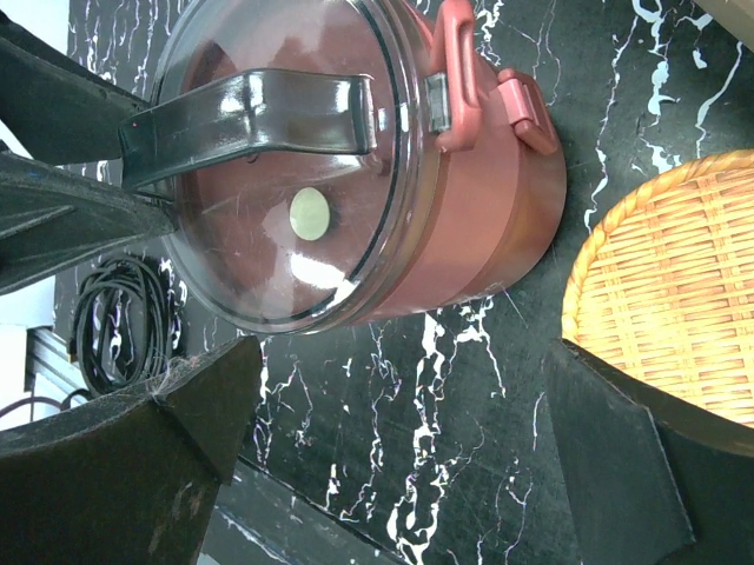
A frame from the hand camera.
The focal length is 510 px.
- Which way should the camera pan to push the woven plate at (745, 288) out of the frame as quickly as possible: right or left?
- left
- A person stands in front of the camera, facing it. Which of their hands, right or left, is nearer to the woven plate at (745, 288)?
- left
